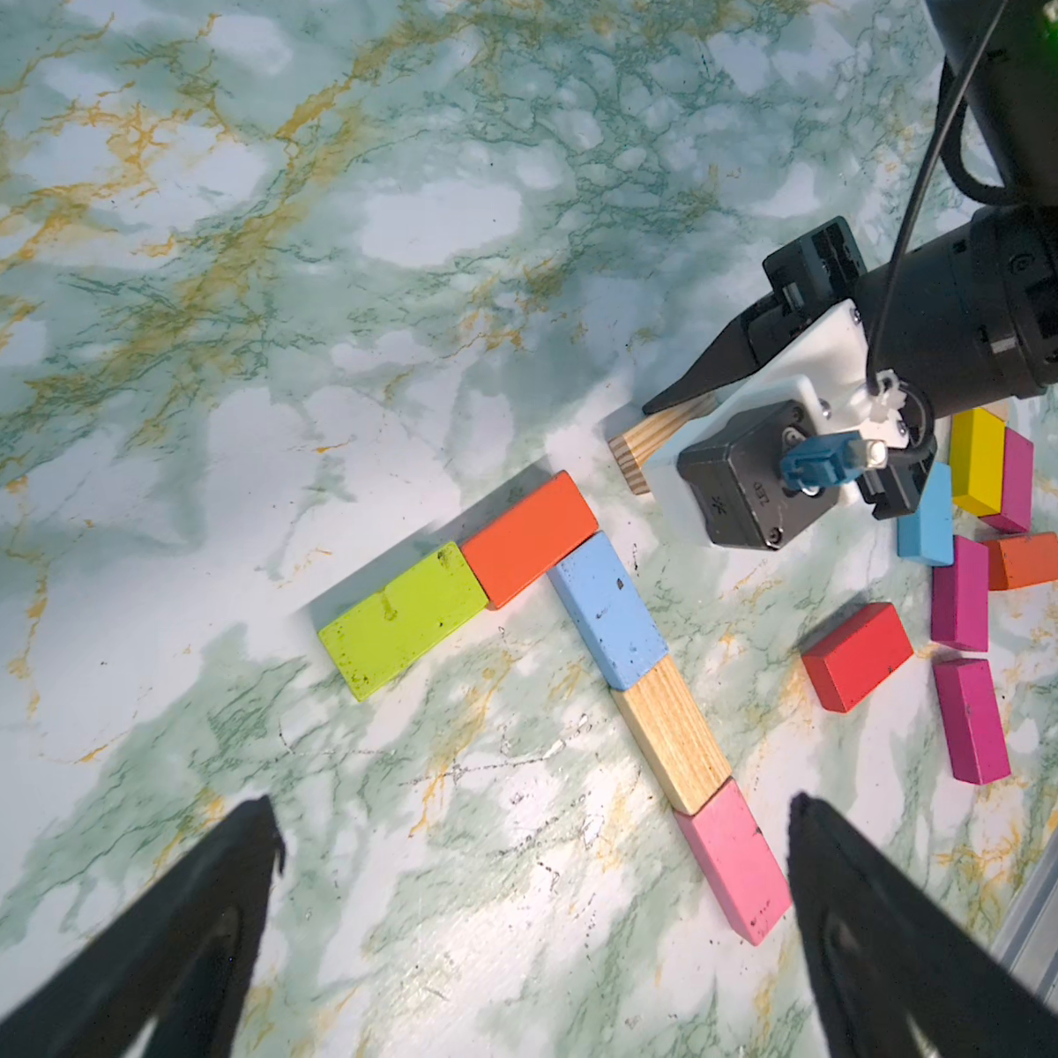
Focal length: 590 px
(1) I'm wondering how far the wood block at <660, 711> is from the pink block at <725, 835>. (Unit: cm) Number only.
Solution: 5.9
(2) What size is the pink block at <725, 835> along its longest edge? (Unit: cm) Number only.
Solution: 5.8
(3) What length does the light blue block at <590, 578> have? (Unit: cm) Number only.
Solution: 5.9
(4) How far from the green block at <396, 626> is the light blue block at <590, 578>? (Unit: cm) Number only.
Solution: 8.6
